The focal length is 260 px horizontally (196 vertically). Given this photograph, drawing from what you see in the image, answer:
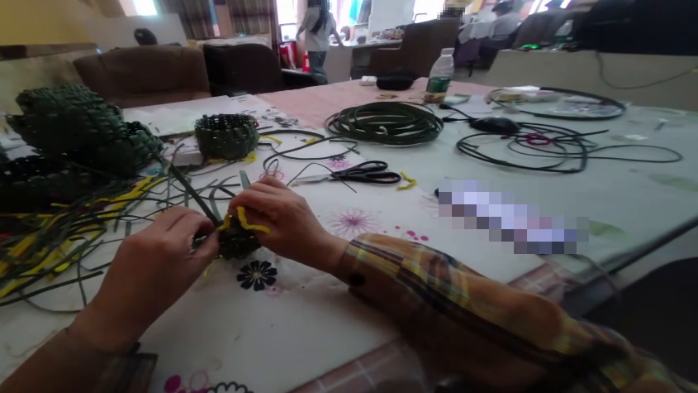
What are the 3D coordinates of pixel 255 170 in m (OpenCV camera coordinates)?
(-0.203, -0.074, 0.532)

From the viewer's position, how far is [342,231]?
40.6 centimetres

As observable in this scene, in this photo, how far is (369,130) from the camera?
2.182ft

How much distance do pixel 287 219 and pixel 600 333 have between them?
0.860 ft

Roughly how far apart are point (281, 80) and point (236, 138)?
4.919ft

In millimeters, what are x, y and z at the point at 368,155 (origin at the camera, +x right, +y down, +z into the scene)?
(41, -126, 619)

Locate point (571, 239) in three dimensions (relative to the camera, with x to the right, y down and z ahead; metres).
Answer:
(0.278, 0.069, 0.442)

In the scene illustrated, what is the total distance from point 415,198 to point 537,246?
0.545ft

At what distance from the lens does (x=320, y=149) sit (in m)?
0.613

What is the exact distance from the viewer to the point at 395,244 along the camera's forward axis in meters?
0.320

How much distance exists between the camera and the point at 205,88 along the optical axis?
4.547ft

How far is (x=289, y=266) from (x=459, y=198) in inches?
11.67

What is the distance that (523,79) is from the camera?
6.890ft

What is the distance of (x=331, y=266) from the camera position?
26.6cm

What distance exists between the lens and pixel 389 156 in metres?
0.623

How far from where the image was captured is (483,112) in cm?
89.4
